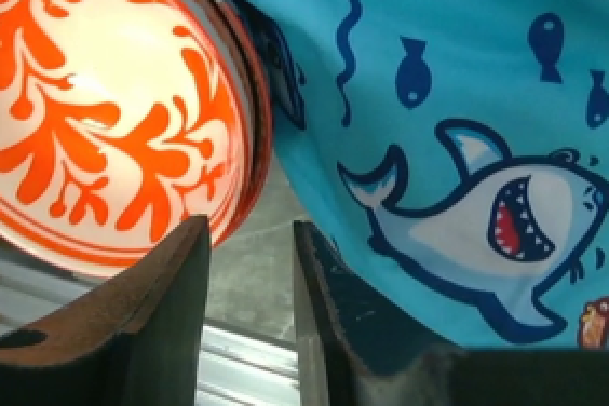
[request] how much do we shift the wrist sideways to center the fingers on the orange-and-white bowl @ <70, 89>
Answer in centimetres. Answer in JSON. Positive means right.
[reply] {"right_cm": -6.8}
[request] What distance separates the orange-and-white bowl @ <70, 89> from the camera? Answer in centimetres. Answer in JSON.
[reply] {"result_cm": 21.3}
